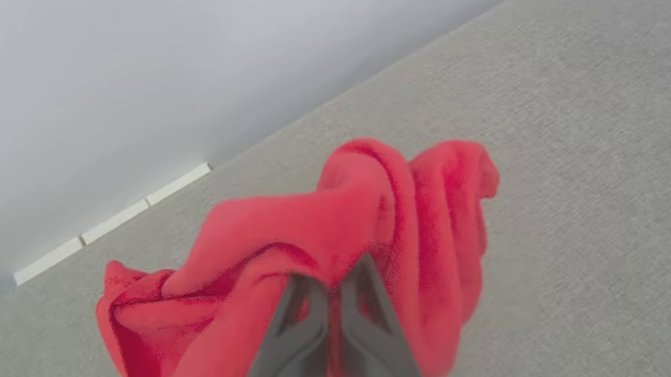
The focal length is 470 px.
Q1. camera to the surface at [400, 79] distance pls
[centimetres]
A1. It's roughly 41.4 cm from the lens.

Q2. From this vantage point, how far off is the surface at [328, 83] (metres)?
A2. It's about 0.626 m away.

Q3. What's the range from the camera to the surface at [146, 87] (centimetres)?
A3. Around 48.1 cm.

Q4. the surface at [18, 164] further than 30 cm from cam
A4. Yes

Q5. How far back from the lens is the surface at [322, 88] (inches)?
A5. Estimated at 24.6 in.

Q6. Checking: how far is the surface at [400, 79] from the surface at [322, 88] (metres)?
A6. Best guess: 0.227 m.

